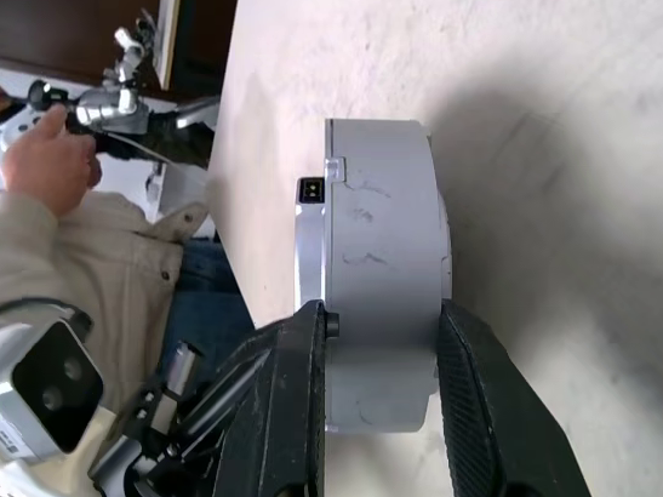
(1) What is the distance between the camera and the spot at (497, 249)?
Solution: 140 mm
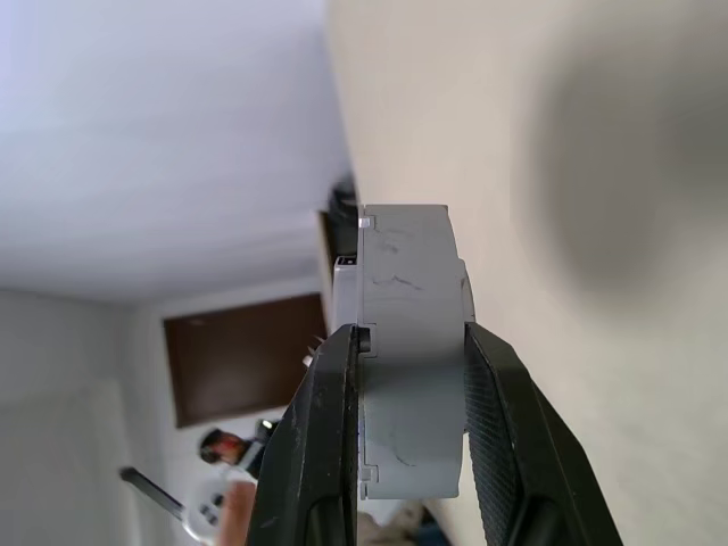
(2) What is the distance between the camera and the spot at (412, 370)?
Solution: 94 mm
